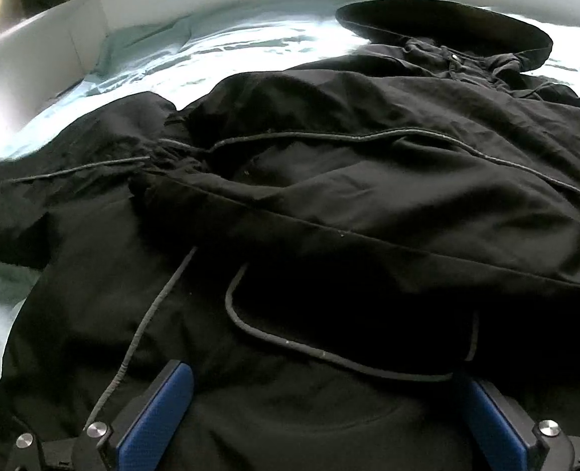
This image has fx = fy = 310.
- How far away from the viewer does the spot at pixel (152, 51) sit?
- Roughly 29.0 inches.
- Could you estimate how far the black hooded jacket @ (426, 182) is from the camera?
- Its depth is about 4.5 inches.
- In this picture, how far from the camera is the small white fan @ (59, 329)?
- I can't find the small white fan in this picture.
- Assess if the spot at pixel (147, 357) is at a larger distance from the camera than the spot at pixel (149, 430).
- yes
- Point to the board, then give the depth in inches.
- The camera can't see the board from here.
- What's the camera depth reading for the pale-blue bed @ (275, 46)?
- 17.9 inches.
